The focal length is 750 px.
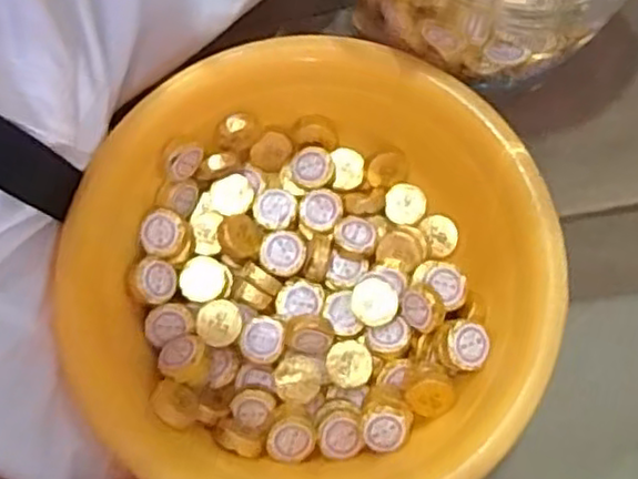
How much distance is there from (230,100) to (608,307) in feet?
2.234

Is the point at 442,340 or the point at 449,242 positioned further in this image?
the point at 449,242

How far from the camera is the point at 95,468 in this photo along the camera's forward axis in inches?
16.83

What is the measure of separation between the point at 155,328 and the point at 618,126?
36.5 centimetres

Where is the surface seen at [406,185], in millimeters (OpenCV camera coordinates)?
(62, -38, 525)

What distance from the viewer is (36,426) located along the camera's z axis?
0.422m

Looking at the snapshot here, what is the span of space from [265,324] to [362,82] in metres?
0.170

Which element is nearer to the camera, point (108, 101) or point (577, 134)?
point (108, 101)

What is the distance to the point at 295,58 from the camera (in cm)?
47.6

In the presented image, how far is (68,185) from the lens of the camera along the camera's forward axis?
0.439 meters

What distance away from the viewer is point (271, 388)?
0.492 meters

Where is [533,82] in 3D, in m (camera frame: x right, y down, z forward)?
(0.153, -0.112, 0.523)

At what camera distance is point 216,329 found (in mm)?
491

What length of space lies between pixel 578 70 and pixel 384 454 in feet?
1.039

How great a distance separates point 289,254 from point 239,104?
4.10 inches

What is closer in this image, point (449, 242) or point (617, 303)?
point (449, 242)

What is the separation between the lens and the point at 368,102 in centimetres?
49.7

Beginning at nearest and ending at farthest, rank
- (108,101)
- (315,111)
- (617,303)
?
1. (108,101)
2. (315,111)
3. (617,303)

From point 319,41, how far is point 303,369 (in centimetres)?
21.1

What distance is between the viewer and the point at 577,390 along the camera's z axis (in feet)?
3.159

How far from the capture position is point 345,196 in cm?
52.6

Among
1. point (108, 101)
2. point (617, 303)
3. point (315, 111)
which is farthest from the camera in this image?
point (617, 303)

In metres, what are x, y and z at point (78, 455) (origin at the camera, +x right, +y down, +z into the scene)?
(-0.132, 0.117, 0.427)
